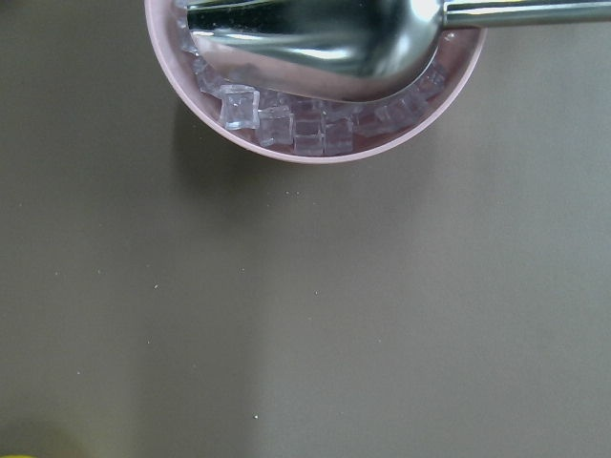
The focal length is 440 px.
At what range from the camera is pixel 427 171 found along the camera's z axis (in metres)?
0.35

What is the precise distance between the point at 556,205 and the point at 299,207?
20.2 centimetres

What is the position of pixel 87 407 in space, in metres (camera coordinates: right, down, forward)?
(-0.167, 0.138, 0.336)

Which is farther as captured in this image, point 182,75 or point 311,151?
point 311,151

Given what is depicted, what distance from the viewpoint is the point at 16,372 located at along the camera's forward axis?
0.34 meters

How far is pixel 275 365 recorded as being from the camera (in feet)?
1.11

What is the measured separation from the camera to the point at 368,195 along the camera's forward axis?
0.35 meters

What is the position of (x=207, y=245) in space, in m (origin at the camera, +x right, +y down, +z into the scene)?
(-0.077, 0.014, 0.343)

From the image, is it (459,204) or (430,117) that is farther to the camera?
(459,204)

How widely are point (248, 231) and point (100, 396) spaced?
169mm

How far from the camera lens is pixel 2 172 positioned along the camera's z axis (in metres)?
0.34

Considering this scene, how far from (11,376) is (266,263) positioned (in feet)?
0.70

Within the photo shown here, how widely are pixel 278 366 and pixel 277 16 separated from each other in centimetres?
24.3

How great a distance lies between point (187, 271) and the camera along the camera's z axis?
0.34m

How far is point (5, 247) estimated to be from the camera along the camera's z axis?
1.120ft

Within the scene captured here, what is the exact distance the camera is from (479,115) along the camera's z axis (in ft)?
1.15

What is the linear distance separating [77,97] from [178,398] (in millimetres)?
248

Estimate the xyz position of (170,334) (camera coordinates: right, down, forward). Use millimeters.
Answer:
(-105, 82, 339)

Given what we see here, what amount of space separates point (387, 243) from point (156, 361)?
0.655ft

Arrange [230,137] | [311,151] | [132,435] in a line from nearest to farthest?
1. [230,137]
2. [311,151]
3. [132,435]

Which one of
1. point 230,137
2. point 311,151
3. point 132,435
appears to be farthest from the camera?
point 132,435

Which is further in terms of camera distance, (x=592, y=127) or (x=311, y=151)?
(x=592, y=127)

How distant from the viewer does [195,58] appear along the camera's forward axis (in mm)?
279
